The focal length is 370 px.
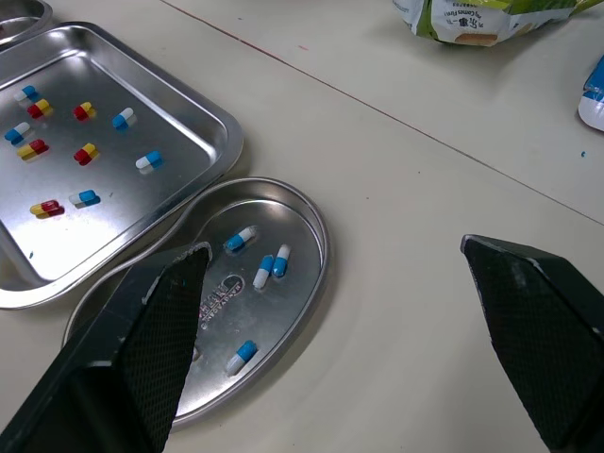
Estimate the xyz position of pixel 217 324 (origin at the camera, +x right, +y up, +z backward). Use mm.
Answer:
(-53, -59, -224)

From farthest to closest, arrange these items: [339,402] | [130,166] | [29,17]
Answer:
[29,17]
[130,166]
[339,402]

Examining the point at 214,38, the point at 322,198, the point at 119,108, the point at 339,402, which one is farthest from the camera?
the point at 214,38

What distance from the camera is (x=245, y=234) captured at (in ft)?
0.83

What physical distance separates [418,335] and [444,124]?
182 mm

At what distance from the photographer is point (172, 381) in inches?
2.89

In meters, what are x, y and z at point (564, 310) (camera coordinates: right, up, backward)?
(0.046, -0.015, -0.064)

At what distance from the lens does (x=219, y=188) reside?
0.26m

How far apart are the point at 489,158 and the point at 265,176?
0.563 ft

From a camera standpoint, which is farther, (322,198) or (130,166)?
(130,166)

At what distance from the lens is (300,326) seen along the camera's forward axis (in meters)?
0.21

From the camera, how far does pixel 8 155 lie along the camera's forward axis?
1.044ft

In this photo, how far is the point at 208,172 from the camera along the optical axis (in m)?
0.27

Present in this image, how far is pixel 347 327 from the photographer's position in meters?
0.21

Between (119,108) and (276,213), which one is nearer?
(276,213)

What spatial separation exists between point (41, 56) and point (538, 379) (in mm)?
501

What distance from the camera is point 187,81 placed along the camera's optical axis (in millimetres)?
355

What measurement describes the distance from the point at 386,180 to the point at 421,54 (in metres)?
0.17

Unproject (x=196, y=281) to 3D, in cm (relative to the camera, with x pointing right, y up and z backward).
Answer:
(-2.6, -1.3, -8.9)

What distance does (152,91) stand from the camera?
1.119 ft

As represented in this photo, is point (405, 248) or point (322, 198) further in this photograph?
point (322, 198)

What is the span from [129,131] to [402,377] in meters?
0.29

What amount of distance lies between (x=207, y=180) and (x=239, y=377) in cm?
13.5
